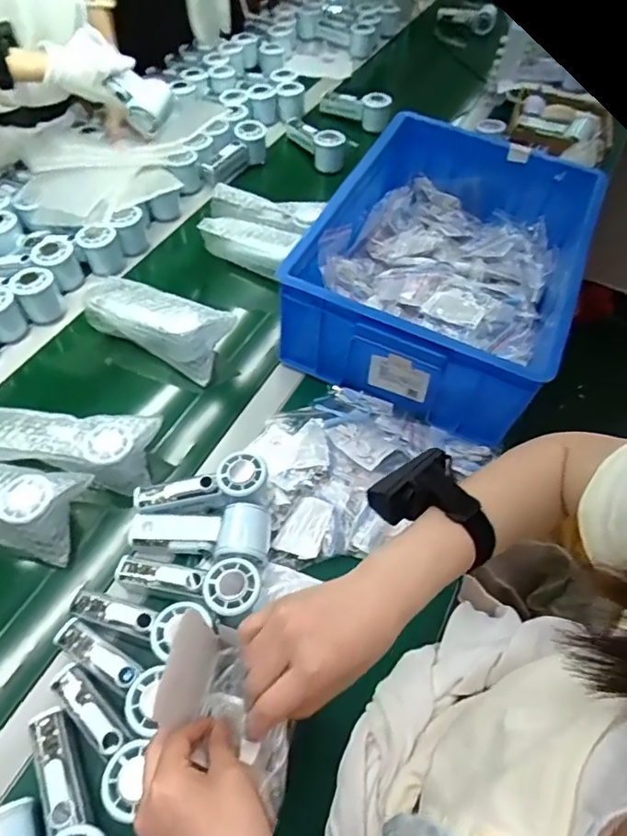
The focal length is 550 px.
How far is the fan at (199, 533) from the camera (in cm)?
61.9
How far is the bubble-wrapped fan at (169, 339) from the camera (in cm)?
78.7
